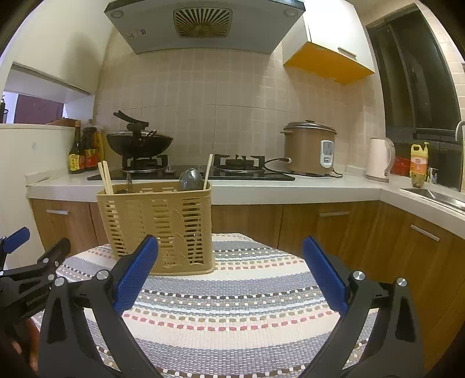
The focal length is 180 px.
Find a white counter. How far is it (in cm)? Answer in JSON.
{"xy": [291, 189], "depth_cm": 47.7}
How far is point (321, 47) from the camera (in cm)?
62.6
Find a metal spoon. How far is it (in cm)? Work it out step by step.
Pixel: (190, 179)
Endpoints: (178, 180), (202, 178)
Span in pixels = sqrt((202 - 178)**2 + (180 - 178)**2) = 24 px
Physical span ~ 4.3 cm
Distance = focal length * physical span / span in pixels = 180 * 4.3 / 24 = 32.2 cm
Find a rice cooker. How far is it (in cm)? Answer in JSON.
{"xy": [311, 148], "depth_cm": 72.8}
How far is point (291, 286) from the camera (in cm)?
23.9
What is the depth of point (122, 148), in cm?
60.6
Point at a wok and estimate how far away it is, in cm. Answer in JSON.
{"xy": [139, 142], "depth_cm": 58.6}
